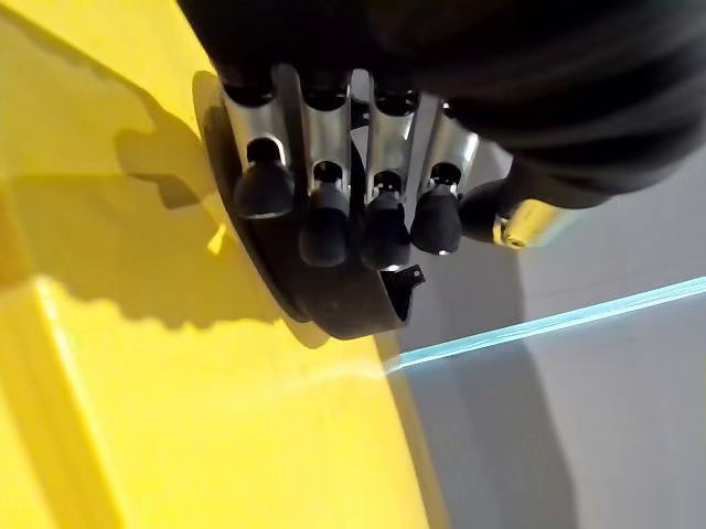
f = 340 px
Comparing the point at (173, 451) and the point at (11, 413), the smaller distance from the camera belongs to the point at (11, 413).
With the point at (202, 248) set to zero depth, the point at (690, 309) sits at 56.3cm.
In the real scene, the point at (571, 195) and the point at (11, 413) are separated by 14.6cm, point to point.
Of the two, the point at (303, 304) and the point at (571, 195), the one nearest the camera is the point at (571, 195).
The depth of the point at (370, 256) is 11.2cm.
The Euclidean distance from the point at (303, 304) to the point at (202, 248) measures 6.4cm.
The direct distance between the point at (370, 256) and the point at (173, 451) works out to 8.8cm.
